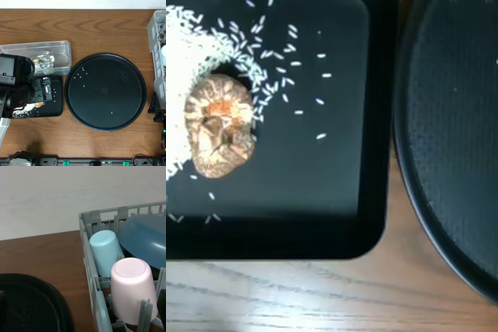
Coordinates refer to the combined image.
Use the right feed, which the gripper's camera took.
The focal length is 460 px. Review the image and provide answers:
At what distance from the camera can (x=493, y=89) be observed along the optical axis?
33.6cm

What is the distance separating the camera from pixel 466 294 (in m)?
0.355

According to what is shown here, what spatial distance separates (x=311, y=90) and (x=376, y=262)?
0.445ft

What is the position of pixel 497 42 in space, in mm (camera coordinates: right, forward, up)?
(124, 332, 93)

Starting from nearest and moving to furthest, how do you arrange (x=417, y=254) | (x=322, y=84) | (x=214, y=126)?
(x=214, y=126) → (x=322, y=84) → (x=417, y=254)

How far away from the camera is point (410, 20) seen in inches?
12.42

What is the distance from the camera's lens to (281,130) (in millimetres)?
316

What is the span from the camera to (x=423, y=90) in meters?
0.327

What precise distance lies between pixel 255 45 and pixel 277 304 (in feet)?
0.598

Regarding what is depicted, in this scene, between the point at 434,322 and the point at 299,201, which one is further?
the point at 434,322

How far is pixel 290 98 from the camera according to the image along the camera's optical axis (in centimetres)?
31.4

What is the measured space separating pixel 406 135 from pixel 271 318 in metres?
0.164

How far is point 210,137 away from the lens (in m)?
0.286

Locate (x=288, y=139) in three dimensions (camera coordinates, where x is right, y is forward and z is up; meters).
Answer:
(-0.030, 0.318, 0.019)

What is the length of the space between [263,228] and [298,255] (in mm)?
34

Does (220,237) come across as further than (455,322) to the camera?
No

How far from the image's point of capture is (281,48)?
0.309 metres
